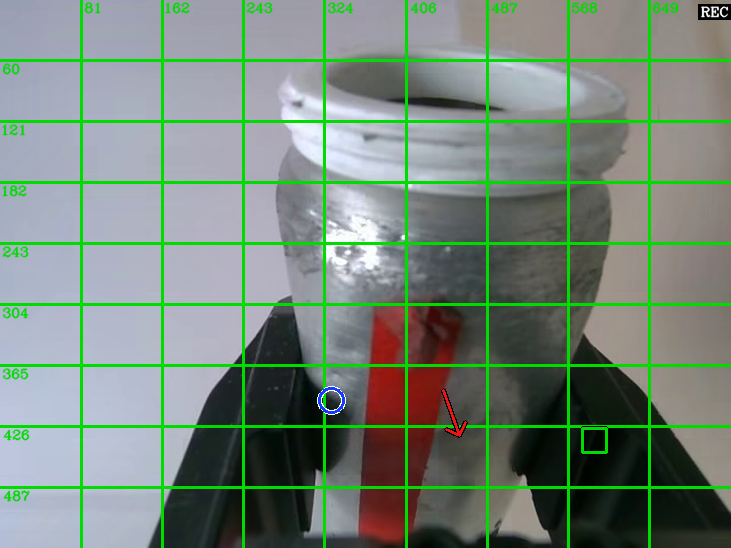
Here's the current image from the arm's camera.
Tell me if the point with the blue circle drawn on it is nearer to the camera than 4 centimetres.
no

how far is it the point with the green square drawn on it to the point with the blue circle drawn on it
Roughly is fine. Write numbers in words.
four centimetres

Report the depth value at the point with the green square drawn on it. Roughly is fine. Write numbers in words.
six centimetres

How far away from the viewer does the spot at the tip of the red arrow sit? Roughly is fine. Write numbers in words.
six centimetres

